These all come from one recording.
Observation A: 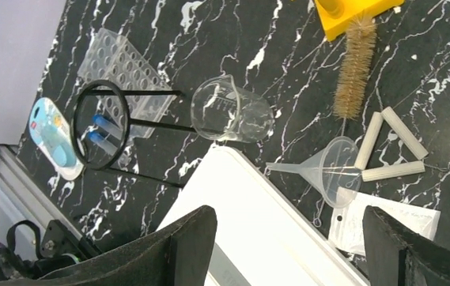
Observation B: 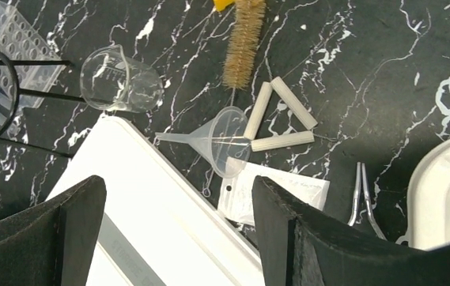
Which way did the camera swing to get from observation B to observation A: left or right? Left
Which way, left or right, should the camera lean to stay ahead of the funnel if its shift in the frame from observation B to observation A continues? Right
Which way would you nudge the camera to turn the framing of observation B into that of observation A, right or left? Left
